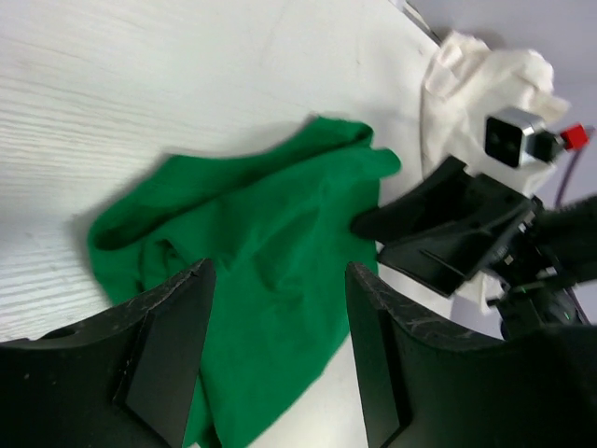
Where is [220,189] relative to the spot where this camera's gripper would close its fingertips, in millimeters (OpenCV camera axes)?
(-38, -40, 77)

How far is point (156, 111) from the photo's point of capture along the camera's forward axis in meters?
0.196

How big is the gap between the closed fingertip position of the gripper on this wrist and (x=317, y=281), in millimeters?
147

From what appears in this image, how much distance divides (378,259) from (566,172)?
562 mm

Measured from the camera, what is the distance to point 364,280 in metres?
0.118

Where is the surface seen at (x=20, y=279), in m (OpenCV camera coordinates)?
(-0.122, 0.023, 0.163)

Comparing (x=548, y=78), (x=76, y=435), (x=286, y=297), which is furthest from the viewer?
(x=548, y=78)

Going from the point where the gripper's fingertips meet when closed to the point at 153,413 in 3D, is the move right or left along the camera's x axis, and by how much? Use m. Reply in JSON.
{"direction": "left", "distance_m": 0.028}

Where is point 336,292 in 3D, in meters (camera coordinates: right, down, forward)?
(0.038, 0.055, 0.311)

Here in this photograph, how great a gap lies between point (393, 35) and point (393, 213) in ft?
0.595

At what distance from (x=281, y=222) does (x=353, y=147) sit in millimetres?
114

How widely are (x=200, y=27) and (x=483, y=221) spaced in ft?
0.783

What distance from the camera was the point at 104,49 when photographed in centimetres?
17.1

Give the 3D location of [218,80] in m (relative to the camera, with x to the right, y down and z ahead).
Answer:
(-0.044, -0.089, 0.221)

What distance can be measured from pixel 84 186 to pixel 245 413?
0.571ft

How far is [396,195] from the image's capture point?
0.433 metres

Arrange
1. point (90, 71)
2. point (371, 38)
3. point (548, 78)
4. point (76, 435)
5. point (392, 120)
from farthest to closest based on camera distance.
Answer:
point (548, 78)
point (392, 120)
point (371, 38)
point (90, 71)
point (76, 435)

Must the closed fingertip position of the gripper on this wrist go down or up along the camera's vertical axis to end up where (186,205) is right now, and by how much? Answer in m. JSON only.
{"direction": "up", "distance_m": 0.029}

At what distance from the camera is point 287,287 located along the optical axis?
259 millimetres

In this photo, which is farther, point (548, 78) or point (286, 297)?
point (548, 78)

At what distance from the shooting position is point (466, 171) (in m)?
0.465

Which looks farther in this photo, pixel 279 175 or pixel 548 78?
pixel 548 78

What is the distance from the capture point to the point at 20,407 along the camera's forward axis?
51 millimetres

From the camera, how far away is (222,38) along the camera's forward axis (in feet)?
0.712

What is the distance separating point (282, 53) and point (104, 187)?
15.2 cm

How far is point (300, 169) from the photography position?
23.6cm

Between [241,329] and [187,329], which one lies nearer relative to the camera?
[187,329]
